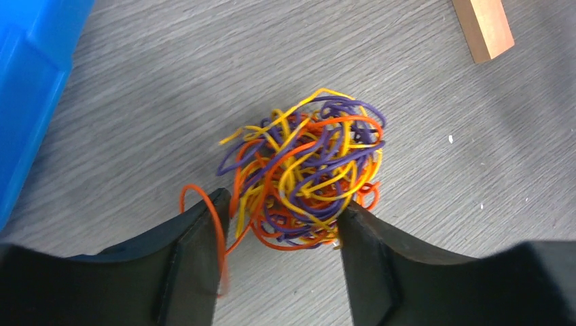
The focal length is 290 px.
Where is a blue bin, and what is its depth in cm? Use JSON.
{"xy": [41, 23], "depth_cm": 9.1}
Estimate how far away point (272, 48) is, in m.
0.167
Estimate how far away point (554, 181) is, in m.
0.250
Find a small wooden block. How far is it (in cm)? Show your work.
Location: (481, 13)
Edges: (464, 32), (506, 18)
Apparent size = √((506 − 464)² + (32 − 18)²) = 44 px
Actual size ≈ 2.9 cm
Depth = focal length × actual size / apparent size = 290 × 2.9 / 44 = 19.1 cm
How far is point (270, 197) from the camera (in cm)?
12.7
